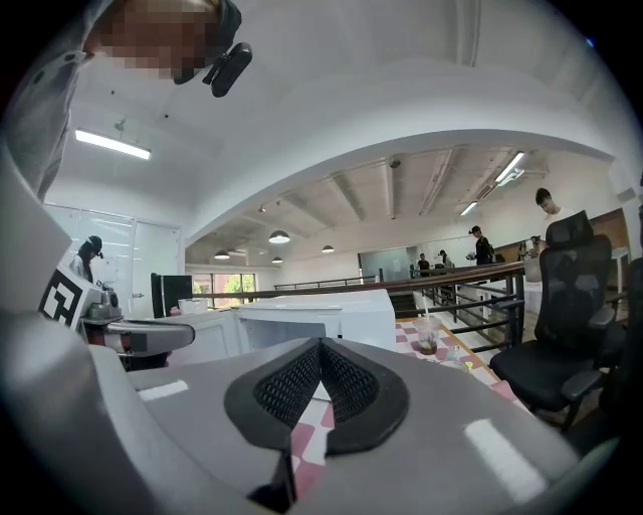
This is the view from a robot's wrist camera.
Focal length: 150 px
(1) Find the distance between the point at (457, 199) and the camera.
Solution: 3.55 meters
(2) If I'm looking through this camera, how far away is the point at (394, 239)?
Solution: 4.68 meters
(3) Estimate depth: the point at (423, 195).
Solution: 3.79 meters
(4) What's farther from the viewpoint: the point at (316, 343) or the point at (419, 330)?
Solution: the point at (419, 330)
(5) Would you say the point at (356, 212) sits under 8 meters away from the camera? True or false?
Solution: true
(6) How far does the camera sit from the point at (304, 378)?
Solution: 0.08 meters
